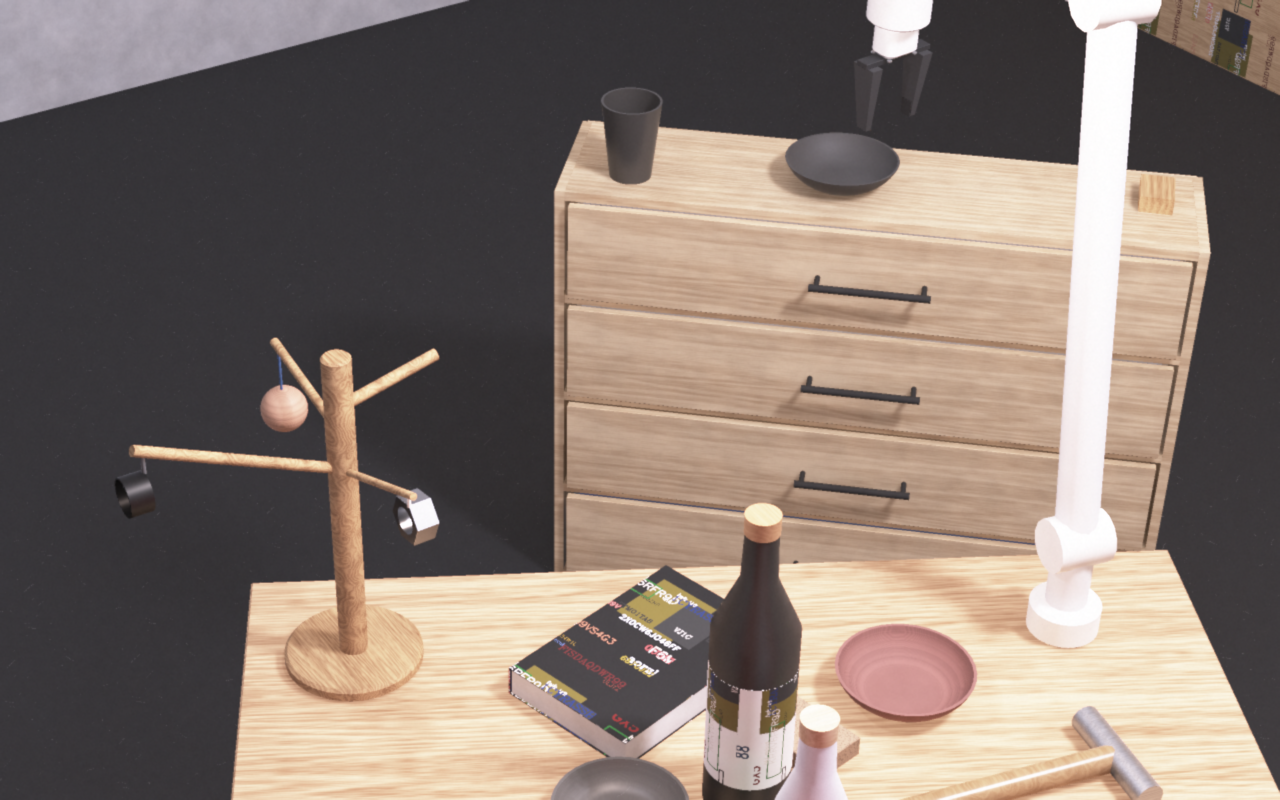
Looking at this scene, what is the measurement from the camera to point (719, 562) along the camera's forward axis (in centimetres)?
339.0

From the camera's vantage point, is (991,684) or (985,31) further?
(985,31)

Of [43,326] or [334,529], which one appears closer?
[334,529]

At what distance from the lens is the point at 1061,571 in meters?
2.071

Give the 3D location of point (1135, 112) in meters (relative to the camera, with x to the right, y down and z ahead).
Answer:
(1.078, -0.626, 4.875)

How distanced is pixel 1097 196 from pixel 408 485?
1.937 meters

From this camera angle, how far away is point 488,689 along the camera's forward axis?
2052mm

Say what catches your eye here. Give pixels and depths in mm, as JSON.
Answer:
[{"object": "bottle", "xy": [752, 673], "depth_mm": 1821}, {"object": "ball", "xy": [284, 408], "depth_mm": 2028}]

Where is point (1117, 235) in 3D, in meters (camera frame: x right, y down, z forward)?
(0.412, -0.142, 1.935)

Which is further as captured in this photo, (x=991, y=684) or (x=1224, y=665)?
(x=1224, y=665)

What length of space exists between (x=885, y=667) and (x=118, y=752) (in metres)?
1.430

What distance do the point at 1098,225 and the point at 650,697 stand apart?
57.1 cm

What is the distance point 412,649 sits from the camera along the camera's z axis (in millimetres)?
2075

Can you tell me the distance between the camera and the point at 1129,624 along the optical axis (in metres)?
2.151

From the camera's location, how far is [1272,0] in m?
4.897

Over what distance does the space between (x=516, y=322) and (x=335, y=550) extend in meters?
2.108

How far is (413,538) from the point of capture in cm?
187.5

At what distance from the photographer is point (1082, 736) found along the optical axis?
2.000 metres
